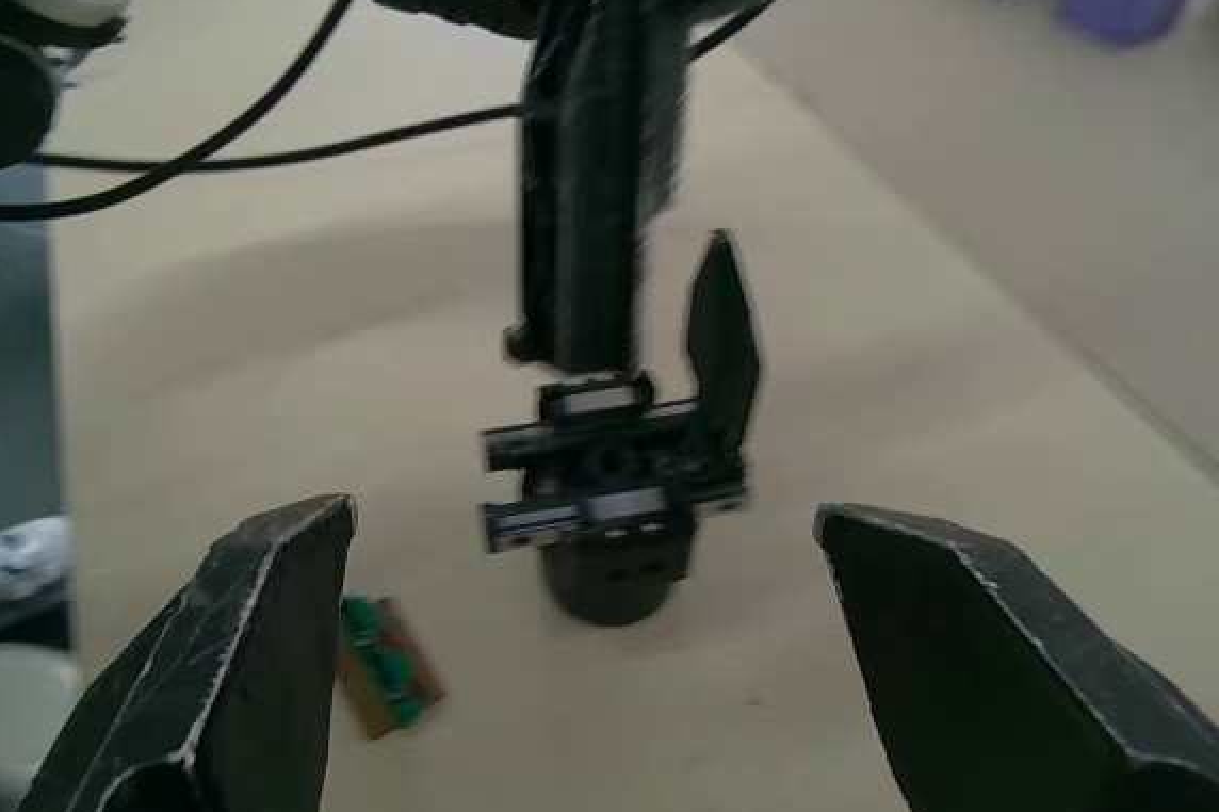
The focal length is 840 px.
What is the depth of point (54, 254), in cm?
39.3
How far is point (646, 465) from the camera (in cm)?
22.4
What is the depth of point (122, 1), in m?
0.248
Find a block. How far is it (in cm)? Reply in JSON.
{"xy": [378, 663], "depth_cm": 25.7}
